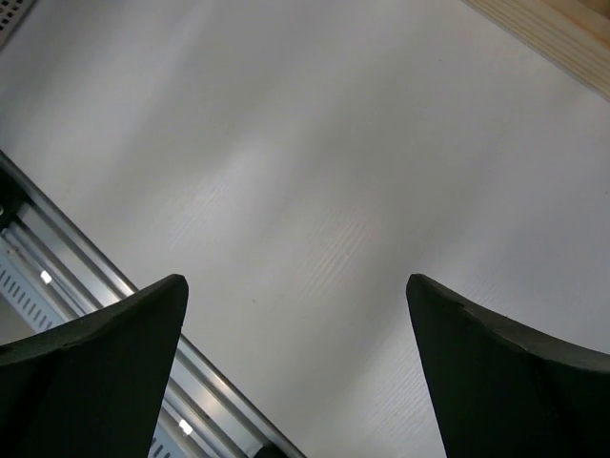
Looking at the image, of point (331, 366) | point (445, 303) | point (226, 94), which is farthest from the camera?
point (226, 94)

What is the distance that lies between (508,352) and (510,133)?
0.294m

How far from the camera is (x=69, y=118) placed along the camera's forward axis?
0.446m

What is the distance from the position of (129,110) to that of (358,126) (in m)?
0.264

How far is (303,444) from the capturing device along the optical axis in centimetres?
35.8

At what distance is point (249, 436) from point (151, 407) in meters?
0.299

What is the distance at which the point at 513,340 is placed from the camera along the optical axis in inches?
3.34

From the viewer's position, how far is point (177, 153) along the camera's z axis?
15.87 inches

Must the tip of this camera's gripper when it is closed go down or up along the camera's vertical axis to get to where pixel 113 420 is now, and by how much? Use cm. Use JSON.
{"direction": "down", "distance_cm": 2.7}

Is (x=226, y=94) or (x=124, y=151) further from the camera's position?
(x=124, y=151)

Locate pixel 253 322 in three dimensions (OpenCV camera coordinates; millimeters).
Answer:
(-52, 90, 375)

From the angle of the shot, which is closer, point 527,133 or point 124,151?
point 527,133

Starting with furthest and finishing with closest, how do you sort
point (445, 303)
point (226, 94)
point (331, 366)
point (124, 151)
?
point (124, 151)
point (226, 94)
point (331, 366)
point (445, 303)

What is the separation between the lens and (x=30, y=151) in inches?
18.17

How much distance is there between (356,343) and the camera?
0.347 metres

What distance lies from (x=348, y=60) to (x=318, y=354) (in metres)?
0.282

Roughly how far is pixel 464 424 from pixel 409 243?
245mm

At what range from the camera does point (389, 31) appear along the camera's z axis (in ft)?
1.135

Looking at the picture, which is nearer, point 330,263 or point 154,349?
point 154,349

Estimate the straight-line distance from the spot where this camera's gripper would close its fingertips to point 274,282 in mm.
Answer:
224

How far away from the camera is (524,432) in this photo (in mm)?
73

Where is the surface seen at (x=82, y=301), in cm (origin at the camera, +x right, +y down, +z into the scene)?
(-25.9, 8.0, 43.1)

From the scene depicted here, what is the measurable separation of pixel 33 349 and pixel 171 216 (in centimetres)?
34.1

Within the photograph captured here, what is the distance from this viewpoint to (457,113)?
328mm

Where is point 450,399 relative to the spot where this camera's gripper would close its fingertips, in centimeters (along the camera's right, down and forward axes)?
(4.7, 2.9, -4.0)

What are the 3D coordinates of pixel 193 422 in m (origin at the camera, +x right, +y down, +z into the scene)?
(-0.117, 0.199, 0.389)

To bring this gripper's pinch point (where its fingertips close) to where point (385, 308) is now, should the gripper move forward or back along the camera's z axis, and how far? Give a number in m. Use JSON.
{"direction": "forward", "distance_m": 0.191}
